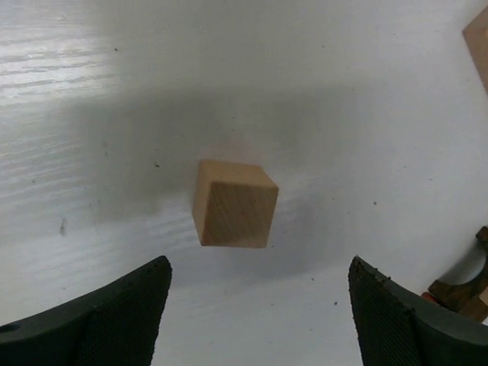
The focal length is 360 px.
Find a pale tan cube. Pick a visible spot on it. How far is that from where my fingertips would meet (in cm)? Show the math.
Where the fingertips would meet: pixel (257, 262), depth ≈ 14.9 cm
Pale tan cube: pixel (236, 195), depth ≈ 14.7 cm
Ahead = object depth - fingertip depth = 14.7 - 14.9 = -0.2 cm
Right of the fingertips ≈ -0.8 cm
Down from the fingertips ≈ -2.7 cm
Distance = sqrt(ahead^2 + right^2 + down^2) = sqrt((-0.2)^2 + (-0.8)^2 + (-2.7)^2) = 2.8 cm
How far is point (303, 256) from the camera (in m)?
0.208
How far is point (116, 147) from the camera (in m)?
0.152
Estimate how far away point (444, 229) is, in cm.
23.6
